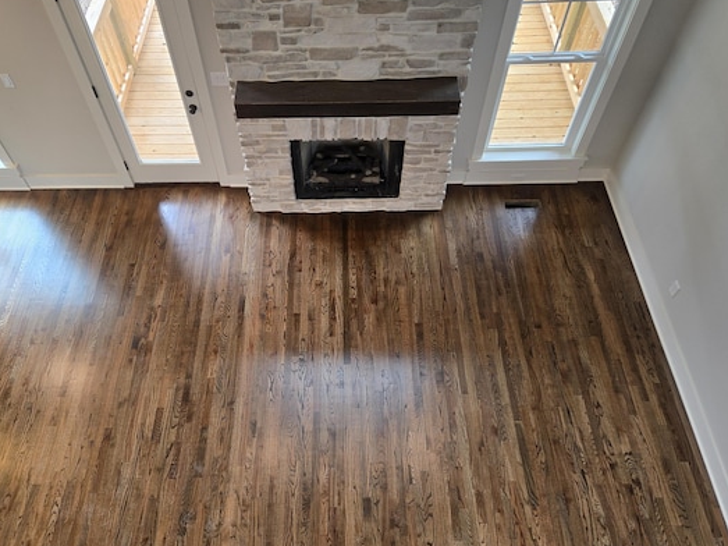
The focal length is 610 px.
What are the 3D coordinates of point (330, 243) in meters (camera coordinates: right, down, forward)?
(-0.28, -0.25, 5.04)

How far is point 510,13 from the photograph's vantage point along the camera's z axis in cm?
421

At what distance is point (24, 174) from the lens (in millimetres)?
5209

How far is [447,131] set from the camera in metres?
4.58

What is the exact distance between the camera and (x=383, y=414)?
13.7 ft

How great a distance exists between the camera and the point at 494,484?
3899 millimetres

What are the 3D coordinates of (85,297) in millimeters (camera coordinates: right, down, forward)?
(-2184, 191, 4674)

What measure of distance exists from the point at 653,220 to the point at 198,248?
3.53 m

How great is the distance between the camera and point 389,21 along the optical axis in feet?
13.1

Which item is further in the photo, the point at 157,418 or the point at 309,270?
the point at 309,270

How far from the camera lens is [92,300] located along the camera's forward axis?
4657 mm

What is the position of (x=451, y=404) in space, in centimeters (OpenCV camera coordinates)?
(60, 91, 422)

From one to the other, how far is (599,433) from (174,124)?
398 centimetres

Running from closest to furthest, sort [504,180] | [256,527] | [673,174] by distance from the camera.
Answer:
[256,527]
[673,174]
[504,180]

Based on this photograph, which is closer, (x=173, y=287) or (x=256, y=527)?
(x=256, y=527)

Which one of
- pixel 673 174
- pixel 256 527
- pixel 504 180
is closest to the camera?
pixel 256 527

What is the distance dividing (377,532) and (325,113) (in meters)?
2.80

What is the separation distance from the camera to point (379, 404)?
4.20 m

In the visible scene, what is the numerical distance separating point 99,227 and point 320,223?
6.17 feet

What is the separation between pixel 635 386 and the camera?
432 cm

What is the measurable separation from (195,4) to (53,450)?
3.13 meters

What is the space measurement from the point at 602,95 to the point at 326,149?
2.16 m
